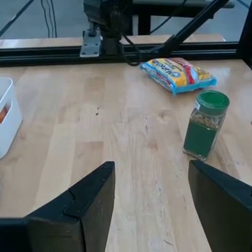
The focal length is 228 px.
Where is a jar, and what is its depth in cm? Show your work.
Position in the image: (204, 124)
Edges: (189, 118), (220, 128)
Size in the image = sqrt((220 - 189)^2 + (128 - 118)^2) = 33 px
Real size: about 4.4 cm
Distance = focal length * real size / size in the image = 228 * 4.4 / 33 = 30.4 cm
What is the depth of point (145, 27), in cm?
94.8
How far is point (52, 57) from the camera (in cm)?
59.9
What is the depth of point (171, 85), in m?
0.463
